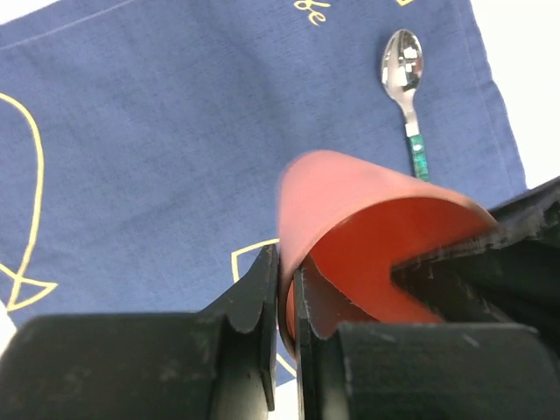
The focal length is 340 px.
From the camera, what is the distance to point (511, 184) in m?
0.367

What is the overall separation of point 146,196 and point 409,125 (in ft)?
0.875

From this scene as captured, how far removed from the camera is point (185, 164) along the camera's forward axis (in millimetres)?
324

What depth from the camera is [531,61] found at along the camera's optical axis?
35.3cm

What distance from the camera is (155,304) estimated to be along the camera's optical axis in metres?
0.337

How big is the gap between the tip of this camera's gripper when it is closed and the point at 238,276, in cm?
20.5

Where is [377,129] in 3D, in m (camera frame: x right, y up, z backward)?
(0.093, 0.081, -0.341)

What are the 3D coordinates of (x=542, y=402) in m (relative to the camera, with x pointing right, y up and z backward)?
(0.022, -0.016, -0.029)

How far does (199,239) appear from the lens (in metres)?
0.334

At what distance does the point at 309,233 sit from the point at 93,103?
28.2 cm

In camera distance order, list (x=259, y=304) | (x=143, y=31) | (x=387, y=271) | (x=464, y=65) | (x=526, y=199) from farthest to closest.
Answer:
1. (x=464, y=65)
2. (x=143, y=31)
3. (x=387, y=271)
4. (x=526, y=199)
5. (x=259, y=304)

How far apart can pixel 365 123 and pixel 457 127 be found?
0.099 m

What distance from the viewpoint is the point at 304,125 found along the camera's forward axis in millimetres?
331

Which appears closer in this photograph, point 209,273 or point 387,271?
point 387,271

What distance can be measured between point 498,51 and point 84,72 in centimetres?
40.3

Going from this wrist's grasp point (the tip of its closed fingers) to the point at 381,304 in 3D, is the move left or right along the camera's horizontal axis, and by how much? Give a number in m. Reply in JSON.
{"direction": "right", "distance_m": 0.046}

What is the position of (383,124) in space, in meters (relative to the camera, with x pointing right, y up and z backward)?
(0.099, 0.086, -0.341)

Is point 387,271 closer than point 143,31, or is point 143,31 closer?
point 387,271

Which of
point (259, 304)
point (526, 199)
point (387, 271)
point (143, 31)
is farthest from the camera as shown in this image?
point (143, 31)

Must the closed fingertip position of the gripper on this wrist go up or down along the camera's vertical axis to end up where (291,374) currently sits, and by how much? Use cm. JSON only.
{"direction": "down", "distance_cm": 15.6}

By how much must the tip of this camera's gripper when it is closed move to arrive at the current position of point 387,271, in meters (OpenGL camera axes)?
(0.052, -0.013, -0.028)

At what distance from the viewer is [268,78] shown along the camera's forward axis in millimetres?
322

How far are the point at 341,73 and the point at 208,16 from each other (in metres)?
0.134

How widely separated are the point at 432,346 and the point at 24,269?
1.273 ft

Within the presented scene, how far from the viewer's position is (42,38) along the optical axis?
294 mm

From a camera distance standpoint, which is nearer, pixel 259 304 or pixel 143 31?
pixel 259 304

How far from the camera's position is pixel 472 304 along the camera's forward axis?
12.1 cm
